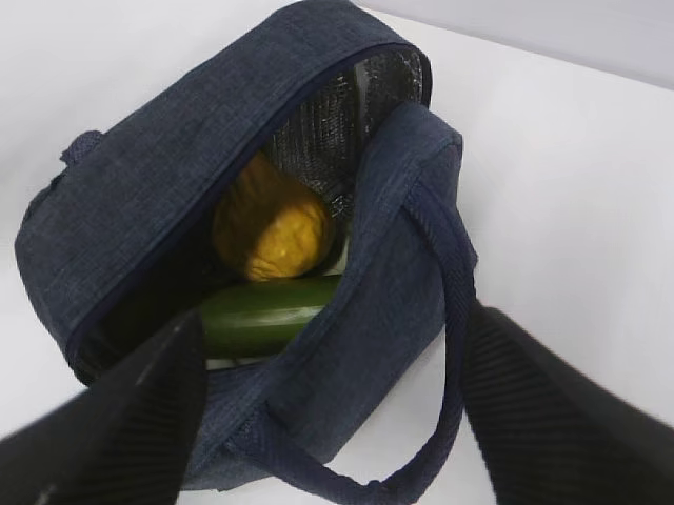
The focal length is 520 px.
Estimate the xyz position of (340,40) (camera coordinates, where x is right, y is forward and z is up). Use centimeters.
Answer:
(0.1, 22.4, 8.3)

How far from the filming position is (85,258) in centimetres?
20.4

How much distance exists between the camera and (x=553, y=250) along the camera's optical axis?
0.375 meters

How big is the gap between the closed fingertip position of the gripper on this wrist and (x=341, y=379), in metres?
0.084

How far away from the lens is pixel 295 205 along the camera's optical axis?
27.3cm

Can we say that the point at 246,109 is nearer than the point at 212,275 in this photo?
Yes

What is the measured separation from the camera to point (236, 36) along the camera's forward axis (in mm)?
533

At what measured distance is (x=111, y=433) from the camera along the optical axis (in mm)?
72

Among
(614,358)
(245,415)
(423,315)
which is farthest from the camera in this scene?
(614,358)

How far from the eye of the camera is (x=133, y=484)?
80 mm

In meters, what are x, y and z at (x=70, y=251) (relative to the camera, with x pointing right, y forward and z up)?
(-0.105, 0.204, -0.007)

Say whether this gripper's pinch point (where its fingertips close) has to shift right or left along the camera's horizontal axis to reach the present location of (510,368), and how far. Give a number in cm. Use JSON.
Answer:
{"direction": "right", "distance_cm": 3.2}

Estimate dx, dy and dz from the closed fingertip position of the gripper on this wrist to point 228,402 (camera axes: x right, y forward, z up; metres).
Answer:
(-0.035, 0.046, -0.029)

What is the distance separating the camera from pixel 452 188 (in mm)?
229

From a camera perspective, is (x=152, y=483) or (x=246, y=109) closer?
(x=152, y=483)

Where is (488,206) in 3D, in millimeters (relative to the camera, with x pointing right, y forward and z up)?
(115, 399, 20)

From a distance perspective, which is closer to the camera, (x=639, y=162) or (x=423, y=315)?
(x=423, y=315)

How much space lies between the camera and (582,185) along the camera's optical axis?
398mm

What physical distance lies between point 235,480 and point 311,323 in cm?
7.4

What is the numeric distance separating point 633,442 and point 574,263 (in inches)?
12.81

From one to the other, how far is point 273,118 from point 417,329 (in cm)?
12.4

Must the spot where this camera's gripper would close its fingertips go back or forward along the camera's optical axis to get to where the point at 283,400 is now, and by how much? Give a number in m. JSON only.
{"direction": "forward", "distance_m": 0.052}

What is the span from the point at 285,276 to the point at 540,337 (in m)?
0.182

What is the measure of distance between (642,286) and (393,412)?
19.0cm

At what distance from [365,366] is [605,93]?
13.96 inches

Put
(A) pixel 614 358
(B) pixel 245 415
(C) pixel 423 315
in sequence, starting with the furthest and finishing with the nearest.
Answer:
(A) pixel 614 358
(C) pixel 423 315
(B) pixel 245 415

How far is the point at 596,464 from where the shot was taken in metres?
0.066
